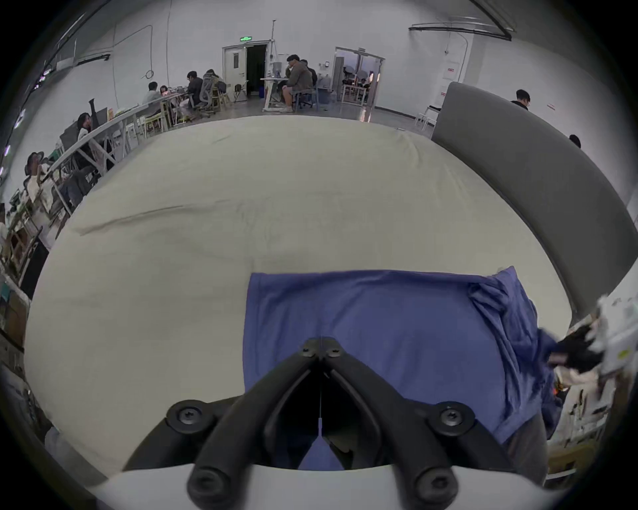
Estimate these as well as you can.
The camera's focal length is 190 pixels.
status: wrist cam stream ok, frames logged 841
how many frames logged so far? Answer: 841 frames
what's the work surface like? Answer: Table with a pale cream cover
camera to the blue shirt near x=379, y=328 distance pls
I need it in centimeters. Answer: 22.1 cm
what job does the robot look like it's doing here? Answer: It seems to be folding or straightening a piece of blue-purple fabric.
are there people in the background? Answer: Yes, several people are sitting back there.
